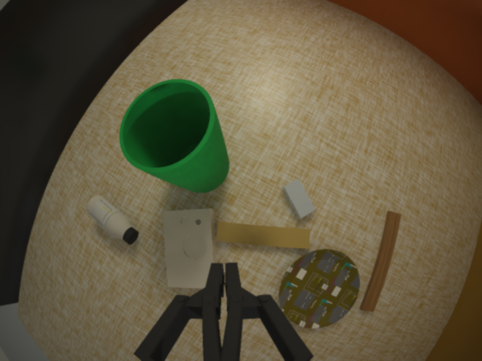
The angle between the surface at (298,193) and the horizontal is 0°.
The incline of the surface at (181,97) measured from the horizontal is 89°.
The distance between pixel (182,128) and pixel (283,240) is 9.5 inches.
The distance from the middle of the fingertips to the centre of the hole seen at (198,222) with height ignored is 3.1 inches.
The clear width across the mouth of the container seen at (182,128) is 4.0 inches.
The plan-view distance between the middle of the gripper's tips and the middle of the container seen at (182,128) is 6.1 inches.
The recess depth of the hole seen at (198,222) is 0.3 inches.
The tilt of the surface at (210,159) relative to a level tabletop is 89°.
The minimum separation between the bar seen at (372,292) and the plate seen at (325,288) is 0.9 inches.
